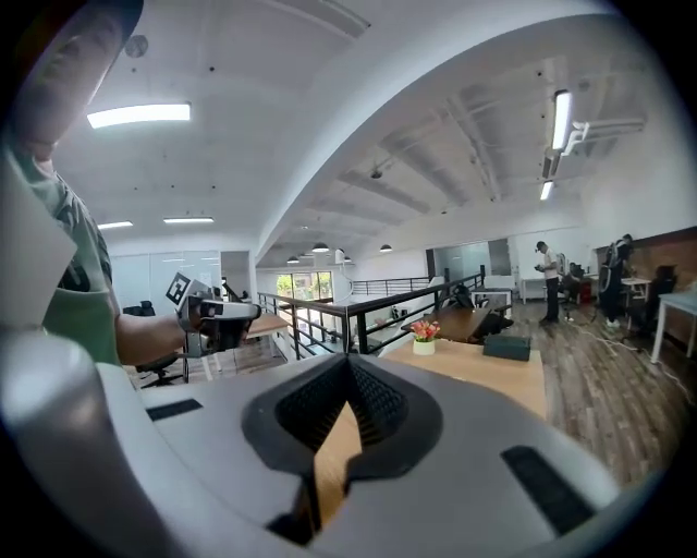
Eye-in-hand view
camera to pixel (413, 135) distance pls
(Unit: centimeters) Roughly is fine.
226 centimeters
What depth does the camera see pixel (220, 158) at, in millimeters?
2359 millimeters
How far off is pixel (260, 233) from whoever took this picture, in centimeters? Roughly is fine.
438 centimeters
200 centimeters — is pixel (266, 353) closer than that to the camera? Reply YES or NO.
NO
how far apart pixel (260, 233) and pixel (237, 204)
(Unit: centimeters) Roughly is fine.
116 centimeters
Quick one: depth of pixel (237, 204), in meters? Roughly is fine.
4.08 meters
